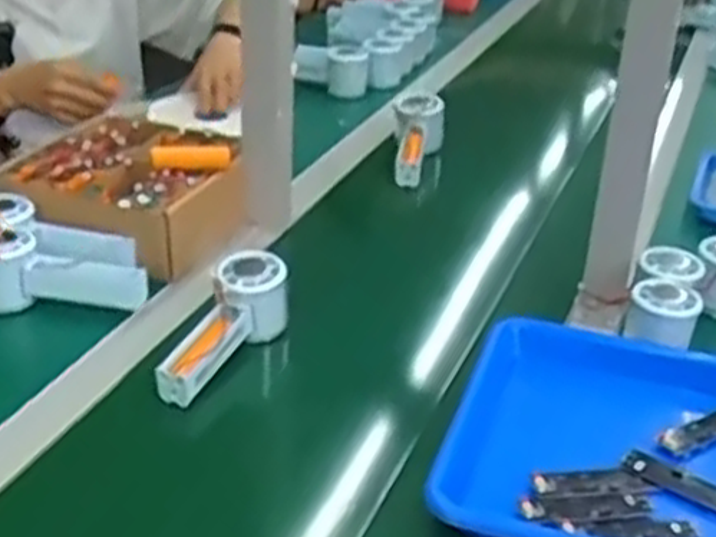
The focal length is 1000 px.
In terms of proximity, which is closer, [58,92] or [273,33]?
[273,33]

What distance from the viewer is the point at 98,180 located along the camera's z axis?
0.926 meters

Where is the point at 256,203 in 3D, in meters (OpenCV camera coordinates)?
(-0.100, -0.064, 0.992)

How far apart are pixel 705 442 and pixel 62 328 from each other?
541 millimetres

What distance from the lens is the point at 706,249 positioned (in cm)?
91.4

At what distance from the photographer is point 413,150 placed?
1122 mm

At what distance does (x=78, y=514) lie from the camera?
892 millimetres

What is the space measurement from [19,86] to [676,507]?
0.858m

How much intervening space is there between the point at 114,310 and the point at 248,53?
262 millimetres

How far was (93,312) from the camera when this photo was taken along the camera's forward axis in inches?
34.55

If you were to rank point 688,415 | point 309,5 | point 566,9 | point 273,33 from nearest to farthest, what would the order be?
point 688,415
point 273,33
point 309,5
point 566,9

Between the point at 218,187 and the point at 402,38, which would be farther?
the point at 402,38

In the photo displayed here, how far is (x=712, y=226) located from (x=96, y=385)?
676 millimetres

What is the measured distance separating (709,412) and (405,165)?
458 millimetres

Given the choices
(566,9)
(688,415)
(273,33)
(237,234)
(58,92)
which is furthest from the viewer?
(566,9)

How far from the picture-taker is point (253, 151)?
95.9 cm

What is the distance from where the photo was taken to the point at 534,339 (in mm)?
816

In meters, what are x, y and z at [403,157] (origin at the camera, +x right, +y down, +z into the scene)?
(0.052, -0.125, 1.131)

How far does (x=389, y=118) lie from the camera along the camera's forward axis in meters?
1.140

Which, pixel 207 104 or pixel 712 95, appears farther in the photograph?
pixel 712 95

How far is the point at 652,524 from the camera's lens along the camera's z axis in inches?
25.64

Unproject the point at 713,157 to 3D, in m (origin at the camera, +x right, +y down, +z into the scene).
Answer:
(0.426, -0.133, 1.187)

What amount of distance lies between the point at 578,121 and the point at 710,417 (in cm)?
183.2
